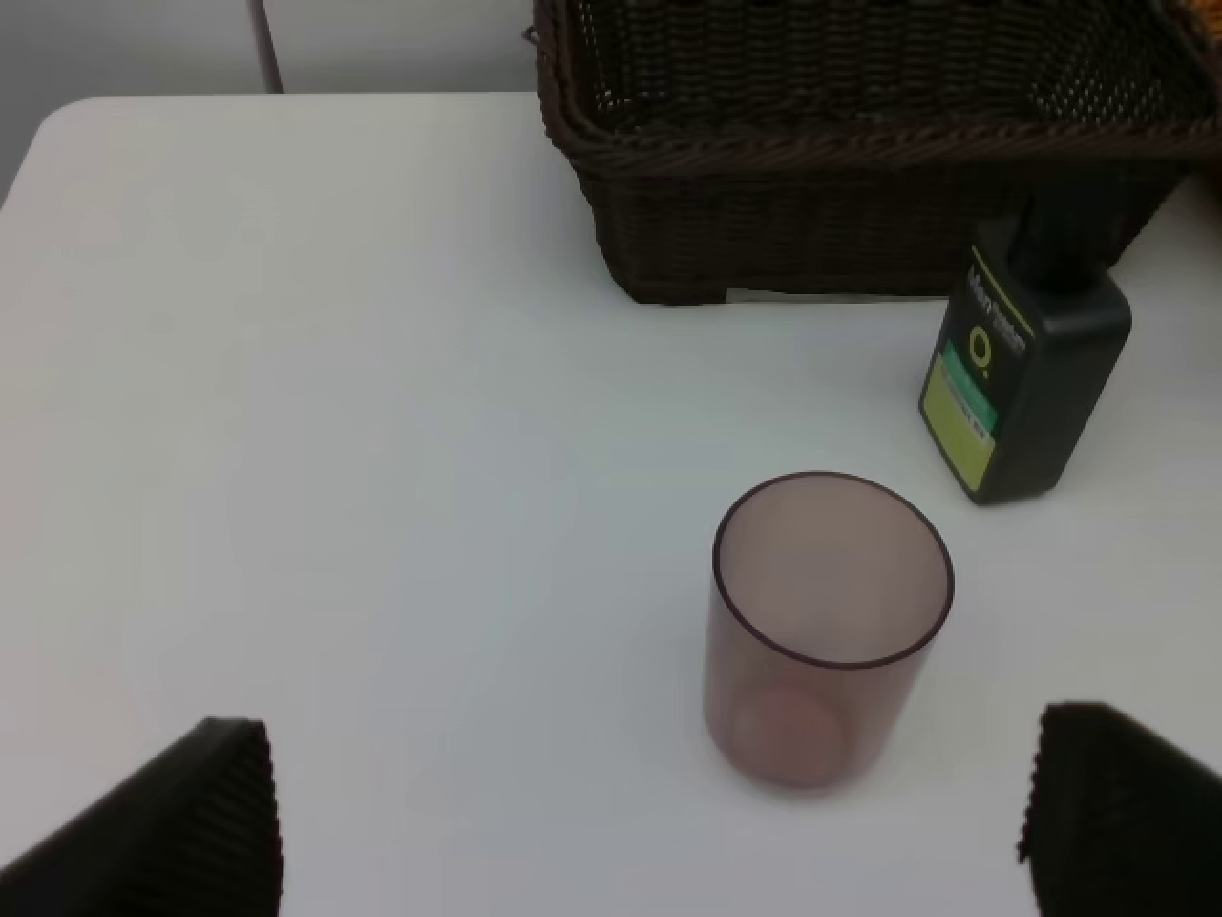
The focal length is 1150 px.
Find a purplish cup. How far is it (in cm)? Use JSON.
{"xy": [827, 631], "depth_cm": 39.7}
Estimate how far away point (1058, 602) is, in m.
0.43
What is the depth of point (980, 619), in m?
0.43
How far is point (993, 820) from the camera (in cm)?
37.7
